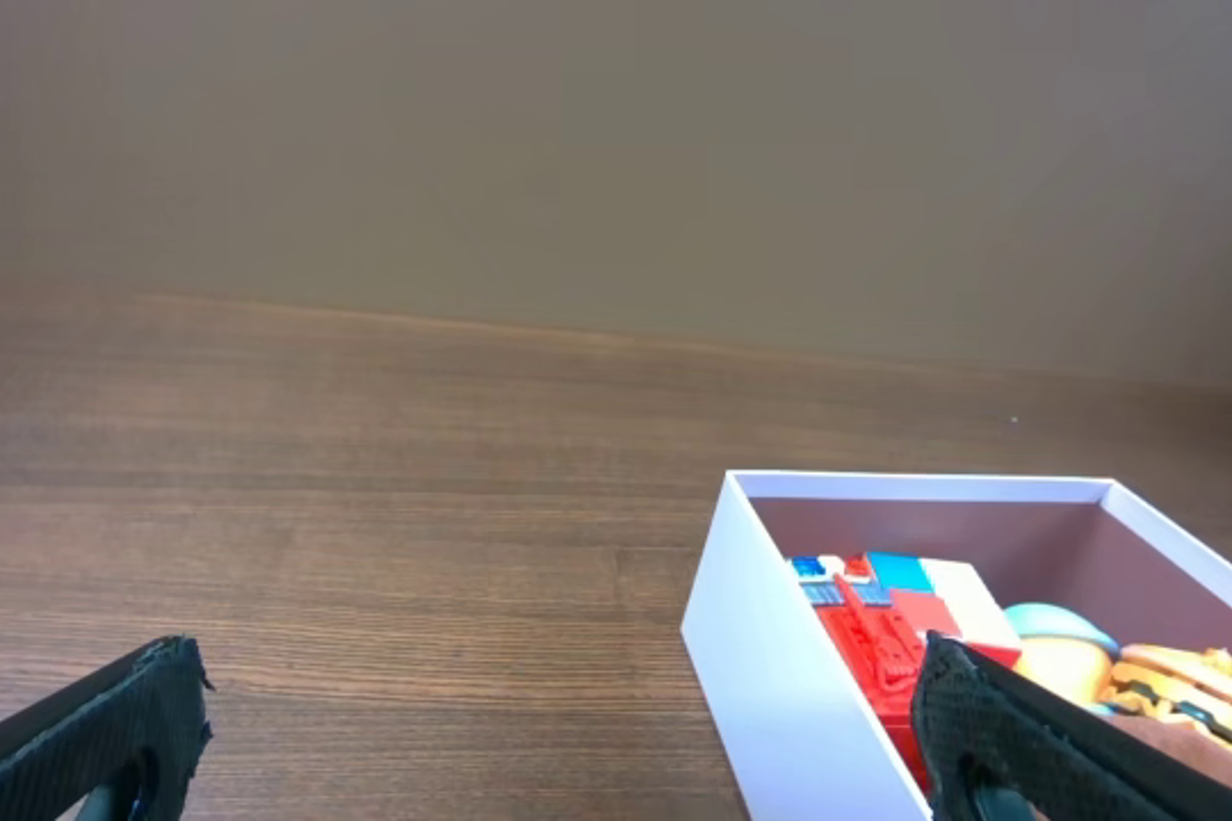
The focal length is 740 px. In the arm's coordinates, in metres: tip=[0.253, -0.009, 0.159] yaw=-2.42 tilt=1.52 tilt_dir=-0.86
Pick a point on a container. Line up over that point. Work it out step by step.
Container: pixel (790, 664)
Going straight down, the gripper lands: below the image
Gap right in the image ≈ 0.090 m
Gap up in the image ≈ 0.105 m
Image right, in the arm's axes = (cos(yaw), sin(yaw)) = (cos(-2.42), sin(-2.42)) = (-0.751, -0.661)
Image up, in the arm's axes = (-sin(yaw), cos(yaw)) = (0.661, -0.751)
Move = gap right * image right + gap up * image up = 0.090 * (-0.751, -0.661) + 0.105 * (0.661, -0.751) = (0.002, -0.138) m
Goal = tip + move = (0.253, -0.009) + (0.002, -0.138) = (0.255, -0.147) m
Length of the move = sqrt(0.002^2 + (-0.138)^2) = 0.138 m
Lined up before moving (within 0.02 m)? 0.138 >= 0.02, so no
